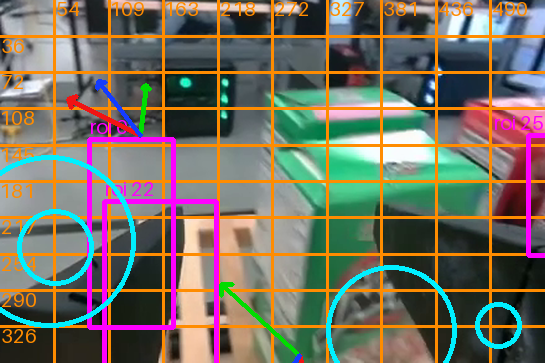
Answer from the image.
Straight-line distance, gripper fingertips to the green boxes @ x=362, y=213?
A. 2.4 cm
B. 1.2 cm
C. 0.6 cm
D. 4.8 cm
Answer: D. 4.8 cm
